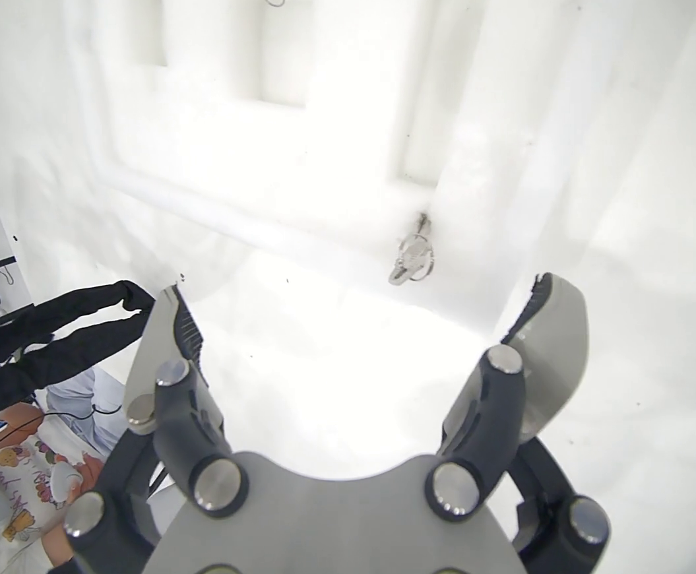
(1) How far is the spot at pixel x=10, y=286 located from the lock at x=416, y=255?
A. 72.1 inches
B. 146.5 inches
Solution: B
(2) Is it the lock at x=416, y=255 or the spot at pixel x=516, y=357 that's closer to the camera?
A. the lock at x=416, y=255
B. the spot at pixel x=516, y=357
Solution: B
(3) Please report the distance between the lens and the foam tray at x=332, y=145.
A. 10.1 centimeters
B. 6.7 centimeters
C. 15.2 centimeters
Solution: C
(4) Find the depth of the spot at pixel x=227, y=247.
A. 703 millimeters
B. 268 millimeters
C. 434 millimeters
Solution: B
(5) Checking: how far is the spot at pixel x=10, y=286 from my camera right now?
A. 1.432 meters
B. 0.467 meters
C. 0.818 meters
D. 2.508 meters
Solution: D
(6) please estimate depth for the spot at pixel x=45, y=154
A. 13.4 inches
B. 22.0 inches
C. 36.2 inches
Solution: A
